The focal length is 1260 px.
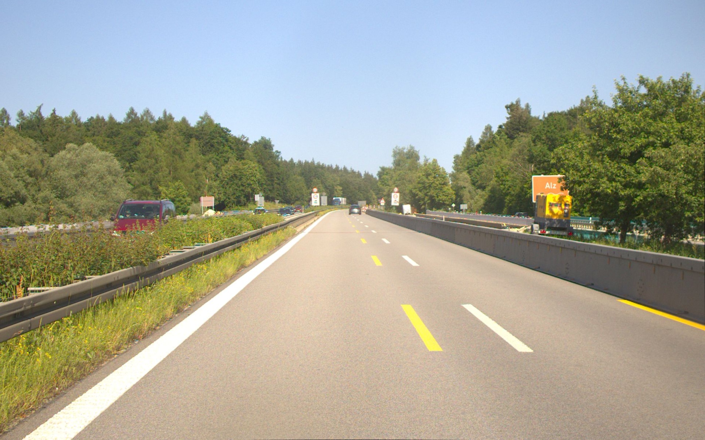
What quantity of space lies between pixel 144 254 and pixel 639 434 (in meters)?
8.71

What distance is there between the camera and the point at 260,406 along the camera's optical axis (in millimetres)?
9449

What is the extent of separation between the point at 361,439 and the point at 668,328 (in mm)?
8010

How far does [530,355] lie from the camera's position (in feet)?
41.4

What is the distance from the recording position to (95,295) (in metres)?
13.1

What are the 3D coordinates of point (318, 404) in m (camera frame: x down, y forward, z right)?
(1.42, 9.50, -0.24)

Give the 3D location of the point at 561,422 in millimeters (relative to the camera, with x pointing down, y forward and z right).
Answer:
(1432, 8741, 1468)

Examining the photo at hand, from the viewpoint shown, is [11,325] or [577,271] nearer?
[11,325]

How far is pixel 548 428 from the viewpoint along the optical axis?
8.39m

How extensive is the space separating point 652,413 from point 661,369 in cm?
256

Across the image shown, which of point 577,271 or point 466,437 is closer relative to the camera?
point 466,437

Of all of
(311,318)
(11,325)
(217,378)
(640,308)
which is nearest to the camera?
(11,325)

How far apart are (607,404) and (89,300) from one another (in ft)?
18.2

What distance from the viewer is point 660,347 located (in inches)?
521

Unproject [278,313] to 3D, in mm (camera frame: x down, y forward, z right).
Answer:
(1326, 17141, -970)

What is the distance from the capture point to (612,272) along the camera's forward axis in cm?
2201

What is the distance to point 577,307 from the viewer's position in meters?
18.1

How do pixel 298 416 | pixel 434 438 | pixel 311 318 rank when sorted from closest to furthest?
pixel 434 438, pixel 298 416, pixel 311 318

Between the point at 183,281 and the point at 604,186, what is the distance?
3719cm

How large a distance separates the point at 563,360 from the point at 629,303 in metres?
6.97

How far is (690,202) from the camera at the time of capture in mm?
40602

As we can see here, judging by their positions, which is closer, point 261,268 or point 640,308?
point 640,308

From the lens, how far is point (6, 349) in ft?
35.6
